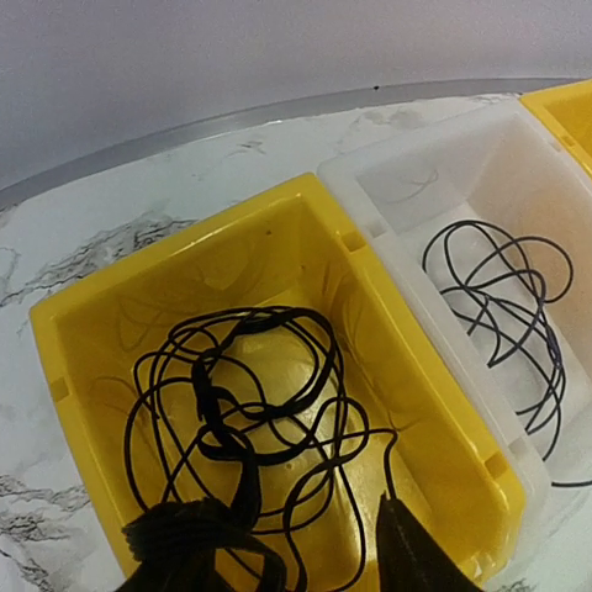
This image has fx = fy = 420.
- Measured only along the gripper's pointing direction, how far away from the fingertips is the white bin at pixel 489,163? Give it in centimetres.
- 15 centimeters
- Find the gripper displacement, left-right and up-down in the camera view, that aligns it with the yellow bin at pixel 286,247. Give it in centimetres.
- Left: 0 centimeters / up: 4 centimeters
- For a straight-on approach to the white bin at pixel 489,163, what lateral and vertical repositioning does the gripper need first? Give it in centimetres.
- Right: 10 centimeters / up: 7 centimeters
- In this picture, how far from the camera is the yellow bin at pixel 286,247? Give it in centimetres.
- 17 centimeters
